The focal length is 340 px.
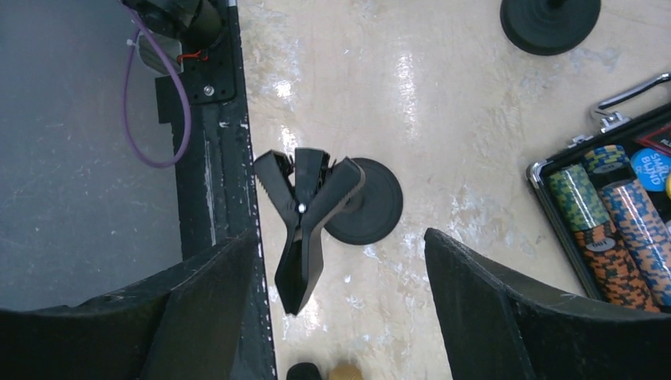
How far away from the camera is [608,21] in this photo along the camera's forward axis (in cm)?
40.8

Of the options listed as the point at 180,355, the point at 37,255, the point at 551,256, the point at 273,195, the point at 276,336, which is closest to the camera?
the point at 180,355

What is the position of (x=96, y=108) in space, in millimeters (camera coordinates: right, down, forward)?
(-354, -124, 491)

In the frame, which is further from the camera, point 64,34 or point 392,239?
point 64,34

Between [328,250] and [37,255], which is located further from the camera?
[37,255]

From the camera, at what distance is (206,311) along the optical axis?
9.8cm

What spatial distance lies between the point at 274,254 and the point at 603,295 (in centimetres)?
38.6

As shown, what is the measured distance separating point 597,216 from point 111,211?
23.88 inches

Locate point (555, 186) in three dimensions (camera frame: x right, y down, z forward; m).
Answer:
(0.235, -0.009, 0.376)

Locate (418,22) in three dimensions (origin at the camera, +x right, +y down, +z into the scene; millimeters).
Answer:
(98, -221, 440)

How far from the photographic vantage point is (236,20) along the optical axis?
473 millimetres

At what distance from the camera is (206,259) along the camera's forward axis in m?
0.106

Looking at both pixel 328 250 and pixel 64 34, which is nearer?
pixel 328 250

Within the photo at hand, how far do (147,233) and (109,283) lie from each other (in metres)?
0.091

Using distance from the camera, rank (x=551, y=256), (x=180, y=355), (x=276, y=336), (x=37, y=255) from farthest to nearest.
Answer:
(x=37, y=255)
(x=276, y=336)
(x=551, y=256)
(x=180, y=355)

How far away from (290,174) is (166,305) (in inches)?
3.84

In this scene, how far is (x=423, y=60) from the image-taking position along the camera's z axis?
437 mm

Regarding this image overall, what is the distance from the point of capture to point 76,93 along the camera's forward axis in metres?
0.496

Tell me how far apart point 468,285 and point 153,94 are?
51.3 cm

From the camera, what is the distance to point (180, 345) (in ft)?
0.272

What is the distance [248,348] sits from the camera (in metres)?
0.450

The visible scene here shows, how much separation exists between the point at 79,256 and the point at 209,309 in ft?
1.687

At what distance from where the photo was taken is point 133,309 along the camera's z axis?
2.60 inches
